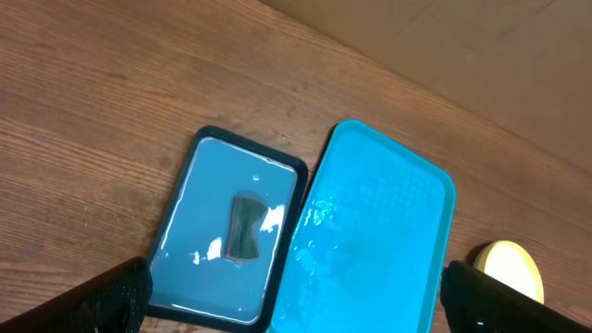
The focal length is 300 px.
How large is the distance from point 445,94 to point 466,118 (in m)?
0.082

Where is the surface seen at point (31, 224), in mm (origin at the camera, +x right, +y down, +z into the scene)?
(-342, 73, 383)

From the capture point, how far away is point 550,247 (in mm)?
719

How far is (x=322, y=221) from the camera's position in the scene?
524mm

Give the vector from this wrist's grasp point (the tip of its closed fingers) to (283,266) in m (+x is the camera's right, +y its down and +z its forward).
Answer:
(-0.021, 0.124, 0.381)

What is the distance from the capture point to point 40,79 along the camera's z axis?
423 mm

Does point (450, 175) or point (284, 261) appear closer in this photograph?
point (284, 261)

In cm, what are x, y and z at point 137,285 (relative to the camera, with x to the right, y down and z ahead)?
(-4.7, 3.5, 8.7)

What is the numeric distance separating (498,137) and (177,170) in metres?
0.743

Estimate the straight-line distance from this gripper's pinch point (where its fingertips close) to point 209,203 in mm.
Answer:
391

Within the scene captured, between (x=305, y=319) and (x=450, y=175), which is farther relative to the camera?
(x=450, y=175)

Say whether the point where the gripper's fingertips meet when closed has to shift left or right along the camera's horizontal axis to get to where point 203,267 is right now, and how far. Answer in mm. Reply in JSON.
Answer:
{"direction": "left", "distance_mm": 137}

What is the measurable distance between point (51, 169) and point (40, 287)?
15.1 cm

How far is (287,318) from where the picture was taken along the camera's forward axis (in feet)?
1.537

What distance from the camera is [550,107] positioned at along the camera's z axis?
65.0 cm

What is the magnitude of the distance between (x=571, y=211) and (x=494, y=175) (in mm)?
276

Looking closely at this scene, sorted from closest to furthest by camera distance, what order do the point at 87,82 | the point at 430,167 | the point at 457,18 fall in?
the point at 87,82 → the point at 457,18 → the point at 430,167

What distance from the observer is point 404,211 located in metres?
0.588

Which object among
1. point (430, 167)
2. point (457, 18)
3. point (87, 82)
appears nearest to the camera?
point (87, 82)

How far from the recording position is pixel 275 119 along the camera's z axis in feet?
1.766

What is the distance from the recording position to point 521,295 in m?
0.071

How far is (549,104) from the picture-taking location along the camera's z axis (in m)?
0.645

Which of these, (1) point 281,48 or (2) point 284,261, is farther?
(1) point 281,48

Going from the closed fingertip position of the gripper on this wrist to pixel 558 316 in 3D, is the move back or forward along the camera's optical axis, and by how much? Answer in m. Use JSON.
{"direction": "back", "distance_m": 0.034}

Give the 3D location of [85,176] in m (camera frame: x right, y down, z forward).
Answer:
(-0.296, 0.012, 0.416)

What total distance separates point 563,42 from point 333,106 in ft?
1.320

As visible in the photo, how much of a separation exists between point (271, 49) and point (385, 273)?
0.466 meters
